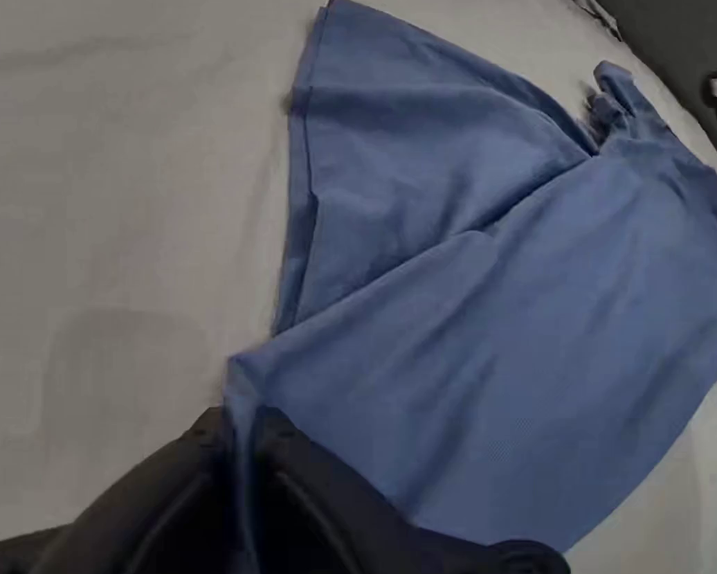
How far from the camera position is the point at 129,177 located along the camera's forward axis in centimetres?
13.9

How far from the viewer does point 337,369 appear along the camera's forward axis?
140 mm

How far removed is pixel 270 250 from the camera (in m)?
0.149

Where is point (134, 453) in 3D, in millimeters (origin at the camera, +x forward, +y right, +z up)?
(101, -64, -54)

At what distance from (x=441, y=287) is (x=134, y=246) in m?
0.126

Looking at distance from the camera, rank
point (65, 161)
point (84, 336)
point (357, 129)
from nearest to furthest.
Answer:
point (84, 336) < point (65, 161) < point (357, 129)

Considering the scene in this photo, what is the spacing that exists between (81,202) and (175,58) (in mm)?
114

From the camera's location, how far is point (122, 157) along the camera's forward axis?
0.463 ft

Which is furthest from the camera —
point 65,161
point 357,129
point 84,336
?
point 357,129

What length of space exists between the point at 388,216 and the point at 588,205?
160 mm

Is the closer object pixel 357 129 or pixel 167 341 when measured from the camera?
pixel 167 341

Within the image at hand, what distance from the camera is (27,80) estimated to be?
5.40 inches

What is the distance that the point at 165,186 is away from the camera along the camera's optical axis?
0.144 meters

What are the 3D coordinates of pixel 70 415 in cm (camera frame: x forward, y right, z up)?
(9.6, -8.6, -4.4)

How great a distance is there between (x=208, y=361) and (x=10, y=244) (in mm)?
91

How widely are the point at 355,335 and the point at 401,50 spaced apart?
0.208 m

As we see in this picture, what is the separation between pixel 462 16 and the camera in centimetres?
37.5

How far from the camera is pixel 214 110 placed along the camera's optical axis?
0.172 m

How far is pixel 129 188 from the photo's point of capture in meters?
0.137

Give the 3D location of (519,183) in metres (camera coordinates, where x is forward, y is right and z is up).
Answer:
(0.218, 0.097, 0.057)

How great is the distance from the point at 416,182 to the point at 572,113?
276 millimetres

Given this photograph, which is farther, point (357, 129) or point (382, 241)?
point (357, 129)

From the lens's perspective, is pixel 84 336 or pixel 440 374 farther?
pixel 440 374
